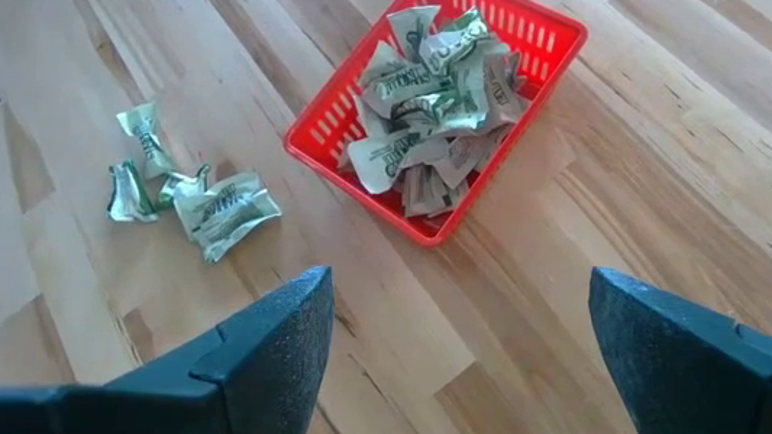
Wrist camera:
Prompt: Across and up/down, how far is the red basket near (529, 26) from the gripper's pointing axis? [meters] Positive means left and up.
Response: (-0.052, +0.056)

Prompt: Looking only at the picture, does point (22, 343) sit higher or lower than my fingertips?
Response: lower

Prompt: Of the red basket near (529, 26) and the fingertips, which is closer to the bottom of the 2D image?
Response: the fingertips

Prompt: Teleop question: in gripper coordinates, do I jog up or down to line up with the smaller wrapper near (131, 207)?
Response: down

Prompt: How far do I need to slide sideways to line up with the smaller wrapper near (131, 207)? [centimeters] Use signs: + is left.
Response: +22.2

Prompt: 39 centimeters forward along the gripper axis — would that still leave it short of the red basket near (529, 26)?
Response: no

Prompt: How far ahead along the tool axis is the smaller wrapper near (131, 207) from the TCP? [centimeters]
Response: 21.7

